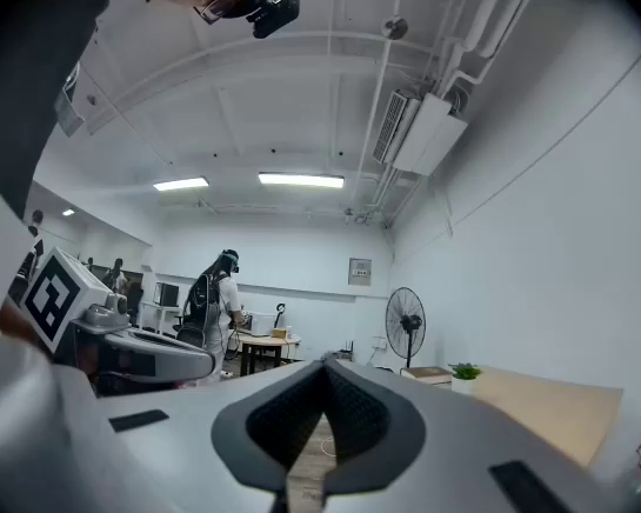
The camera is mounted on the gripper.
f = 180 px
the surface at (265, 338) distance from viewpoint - 1726 millimeters
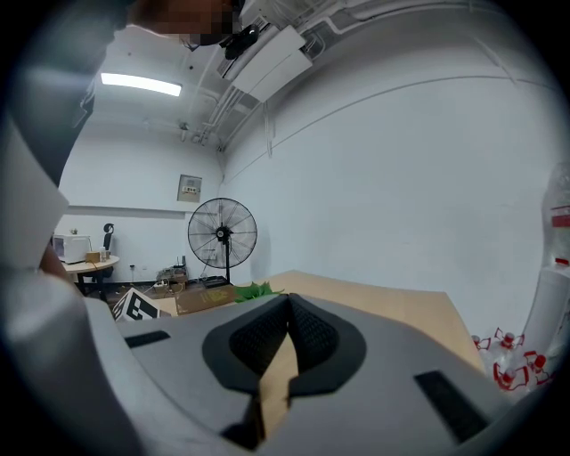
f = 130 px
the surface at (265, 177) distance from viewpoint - 1573 millimeters
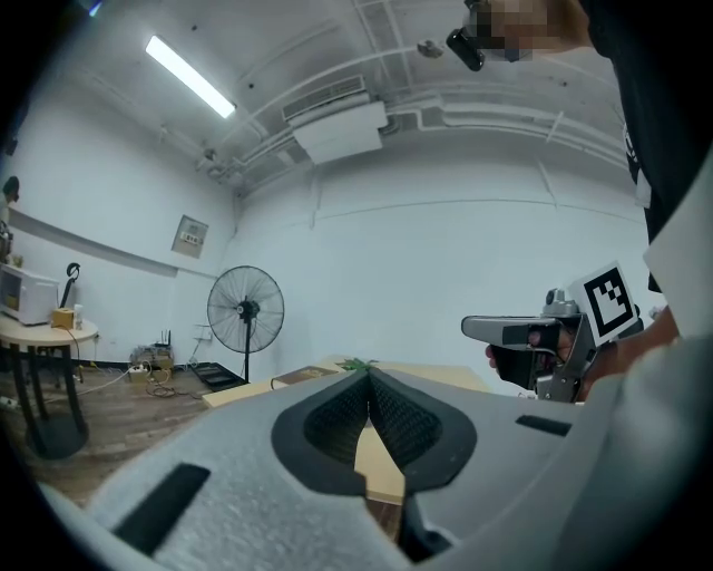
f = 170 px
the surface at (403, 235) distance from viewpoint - 1425 millimeters
